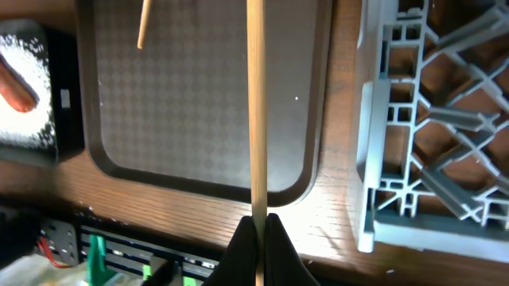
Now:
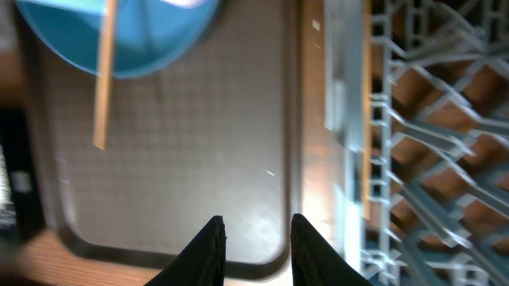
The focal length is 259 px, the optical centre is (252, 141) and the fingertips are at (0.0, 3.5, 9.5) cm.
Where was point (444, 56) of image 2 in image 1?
out of view
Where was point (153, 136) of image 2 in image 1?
[188, 61]
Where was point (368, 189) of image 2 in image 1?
[394, 113]
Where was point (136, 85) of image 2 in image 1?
[174, 8]
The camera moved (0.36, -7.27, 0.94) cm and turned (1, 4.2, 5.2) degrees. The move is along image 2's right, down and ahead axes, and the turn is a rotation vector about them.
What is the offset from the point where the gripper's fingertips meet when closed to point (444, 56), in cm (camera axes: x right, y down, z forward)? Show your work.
In image 1: out of view, so can't triangulate
Depth ≈ 19.3 cm
Right of the camera ≈ 14.5 cm
Down from the camera ≈ -6.5 cm
From the fingertips = (right, down, depth) − fingertips = (14.5, -6.5, 19.3) − (0.0, 3.5, 9.5) = (14.5, -10.0, 9.8) cm
Is that point where the fingertips would close? no
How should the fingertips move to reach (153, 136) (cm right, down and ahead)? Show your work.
In image 1: (188, 61)
Lens distortion: small
Corrected for the turn = (188, 61) rotated by (-1, -4.2, -5.2) degrees = (161, 71)
Disparity in y = 71 − 136 = -65 px
Pixels from centre = 71 − 141 = -70 px
Depth = (focal length × move down − pixels from centre × move ahead) / disparity = (259 × (-7.27) − (-70) × 0.94) / (-65) = (-1882.93 − (-65.8)) / (-65) = -1817.13 / (-65) = 28.0 cm
Right of the camera = (x − centre x) × depth / focal length = (153 − 252) × 28.0 / 259 = -10.7 cm
Down from the camera = (y − centre y) × depth / focal length = (136 − 141) × 28.0 / 259 = -0.5 cm
From the fingertips = (right, down, depth) − fingertips = (-10.7, -0.5, 28.0) − (0.0, 3.5, 9.5) = (-10.7, -4.0, 18.5) cm
Is that point where the fingertips would close? no
